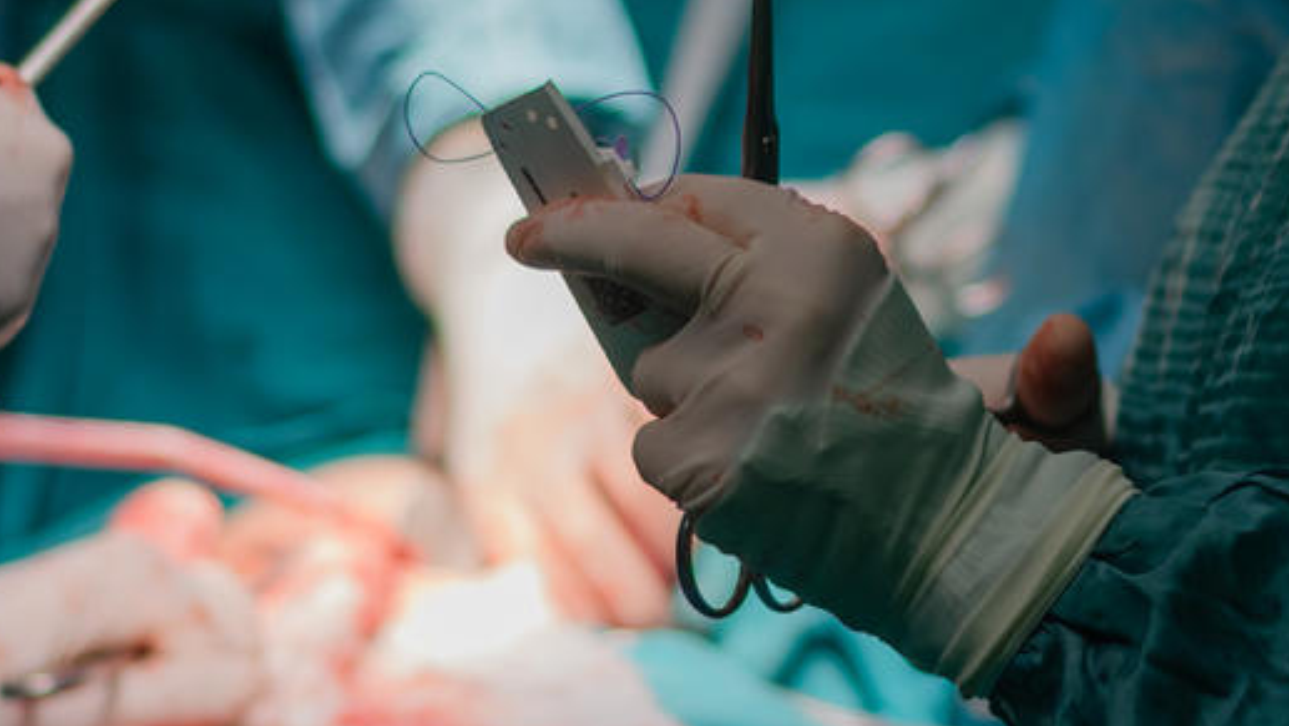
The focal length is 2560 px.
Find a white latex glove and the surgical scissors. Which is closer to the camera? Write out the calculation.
White latex glove: pixel (831, 425), depth ≈ 60.1 cm
Surgical scissors: pixel (764, 173), depth ≈ 66.9 cm
Depths: 60.1 < 66.9
Answer: white latex glove
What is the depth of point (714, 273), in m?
0.61
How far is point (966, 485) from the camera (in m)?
0.61
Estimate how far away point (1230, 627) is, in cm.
57.6
